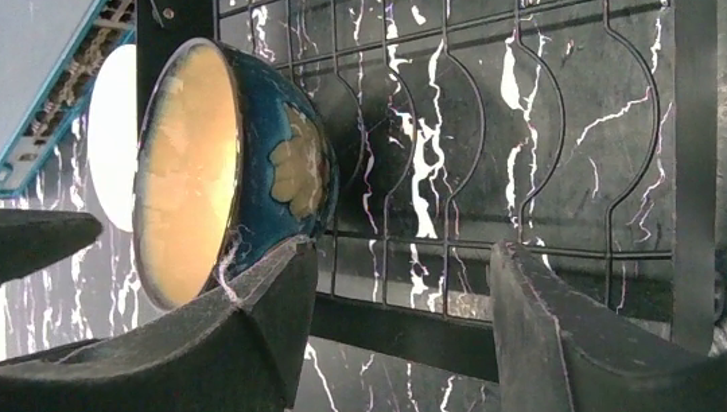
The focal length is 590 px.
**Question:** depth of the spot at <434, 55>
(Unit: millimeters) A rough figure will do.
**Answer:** Around 276 mm.

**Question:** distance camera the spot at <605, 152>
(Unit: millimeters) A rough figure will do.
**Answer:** Around 218 mm.

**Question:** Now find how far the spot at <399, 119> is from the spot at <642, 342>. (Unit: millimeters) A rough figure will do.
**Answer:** Around 229 mm.

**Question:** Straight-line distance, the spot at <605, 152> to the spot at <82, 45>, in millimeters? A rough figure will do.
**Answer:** Around 435 mm.

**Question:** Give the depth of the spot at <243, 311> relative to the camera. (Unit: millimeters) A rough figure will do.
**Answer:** Around 96 mm.

